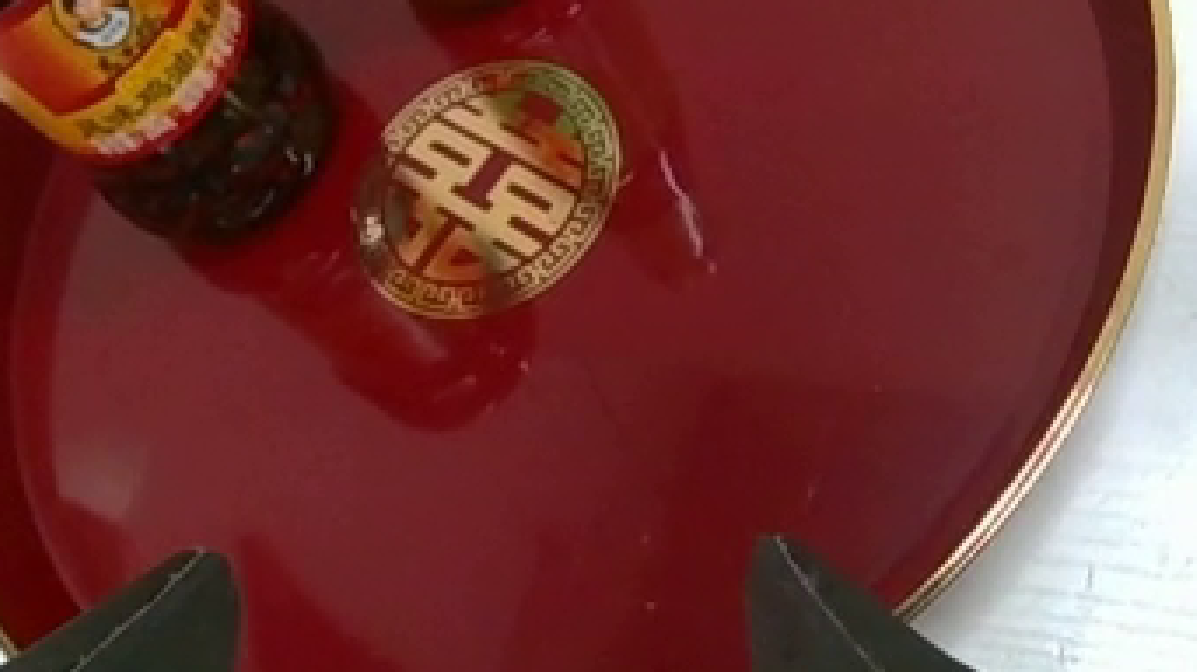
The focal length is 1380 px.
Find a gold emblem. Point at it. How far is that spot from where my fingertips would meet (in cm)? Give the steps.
Where the fingertips would meet: at (488, 575), depth ≈ 14.9 cm
Gold emblem: at (484, 201), depth ≈ 32.7 cm
Forward = object depth - fingertip depth = 32.7 - 14.9 = 17.8 cm
Right of the fingertips ≈ -0.7 cm
Down from the fingertips ≈ -6.6 cm
Distance = √(forward² + right² + down²) = √(17.8² + (-0.7)² + (-6.6)²) = 19.0 cm
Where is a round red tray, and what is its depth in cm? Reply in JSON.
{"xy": [813, 155], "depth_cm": 29.8}
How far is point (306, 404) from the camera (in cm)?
32.5
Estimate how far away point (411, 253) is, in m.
0.330
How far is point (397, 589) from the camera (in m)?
0.296
